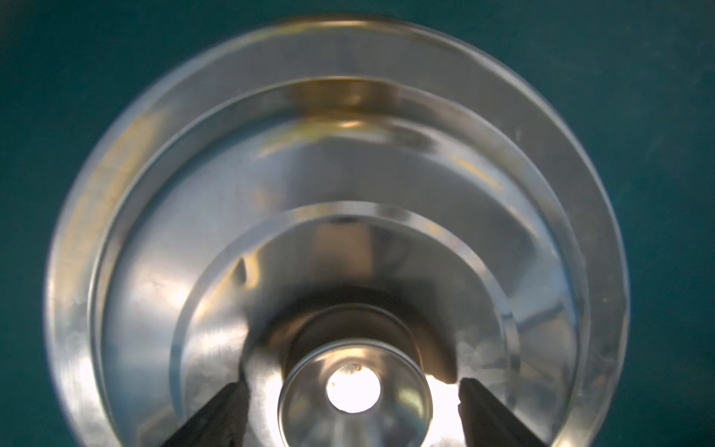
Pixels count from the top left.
1. Distance of the lid @ (270, 154) from the lens? Answer in millimeters. Format: JSON
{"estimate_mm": 98}
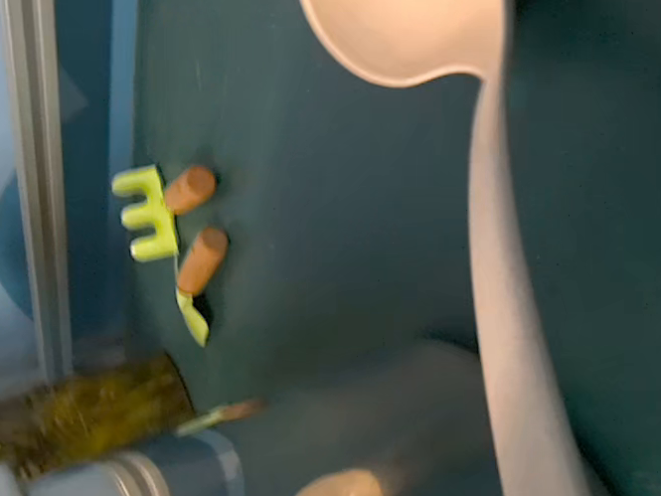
2. Distance of point (382, 202) from the lens? Answer in millimeters. Format: JSON
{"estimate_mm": 344}
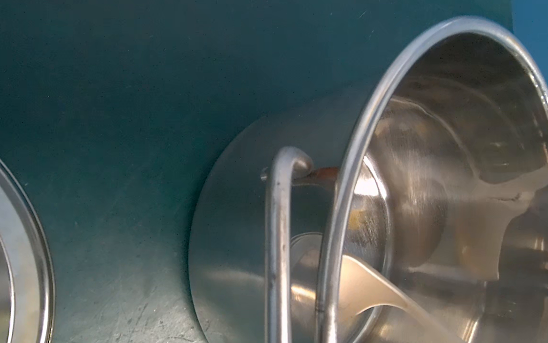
3. Distance of point (144, 24) from the lens? Answer in millimeters. Format: JSON
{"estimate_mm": 233}
